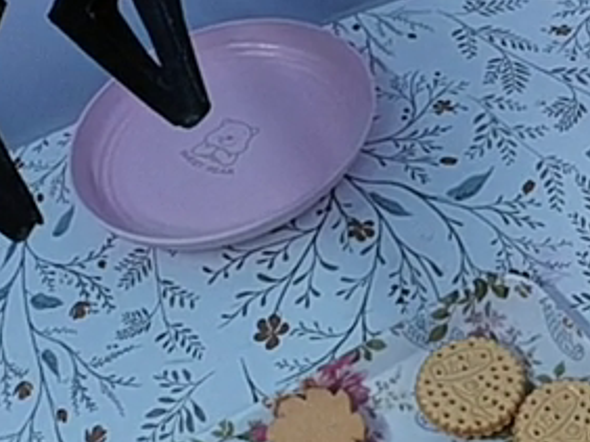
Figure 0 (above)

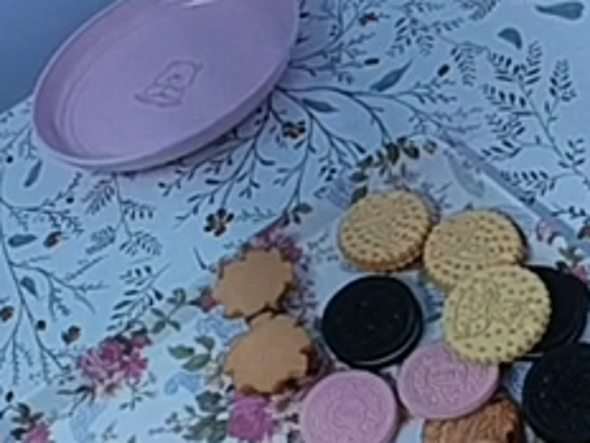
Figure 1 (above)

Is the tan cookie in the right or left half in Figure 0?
Right
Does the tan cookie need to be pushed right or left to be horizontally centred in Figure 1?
Left
